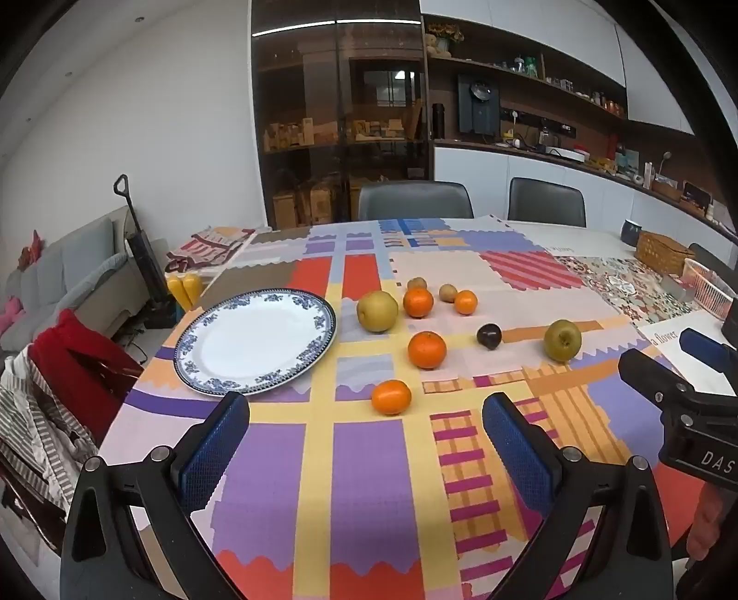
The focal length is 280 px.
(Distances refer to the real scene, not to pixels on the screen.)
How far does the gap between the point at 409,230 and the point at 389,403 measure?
0.542 m

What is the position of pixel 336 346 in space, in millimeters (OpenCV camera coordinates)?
(-33, 37, 326)

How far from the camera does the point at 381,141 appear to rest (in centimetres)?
119.0

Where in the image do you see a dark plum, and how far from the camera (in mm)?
(489, 336), 296 mm

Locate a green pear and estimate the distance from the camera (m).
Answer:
(562, 340), 0.259 m

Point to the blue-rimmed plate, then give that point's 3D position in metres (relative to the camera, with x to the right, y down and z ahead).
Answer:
(258, 340), at (-0.132, 0.033, 0.333)

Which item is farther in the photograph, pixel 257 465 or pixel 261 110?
pixel 261 110

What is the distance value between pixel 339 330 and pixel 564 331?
269 mm

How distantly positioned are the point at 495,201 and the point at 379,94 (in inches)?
32.96

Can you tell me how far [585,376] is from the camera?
249mm

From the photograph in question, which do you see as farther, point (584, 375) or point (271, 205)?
point (271, 205)

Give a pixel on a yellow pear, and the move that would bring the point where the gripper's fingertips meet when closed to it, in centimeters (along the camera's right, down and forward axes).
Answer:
[377,310], offset (1.3, -3.8, 18.9)

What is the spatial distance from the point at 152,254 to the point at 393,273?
1.847 meters

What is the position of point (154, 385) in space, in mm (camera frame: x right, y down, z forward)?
(-255, 86, 266)

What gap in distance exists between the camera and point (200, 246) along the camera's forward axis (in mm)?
1347

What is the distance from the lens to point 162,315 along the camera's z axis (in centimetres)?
160.0

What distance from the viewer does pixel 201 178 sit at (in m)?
1.402

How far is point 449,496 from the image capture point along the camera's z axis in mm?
172

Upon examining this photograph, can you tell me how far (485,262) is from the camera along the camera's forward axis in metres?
0.512

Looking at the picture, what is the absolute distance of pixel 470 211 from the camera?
82.2 centimetres

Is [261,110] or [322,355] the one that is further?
[261,110]
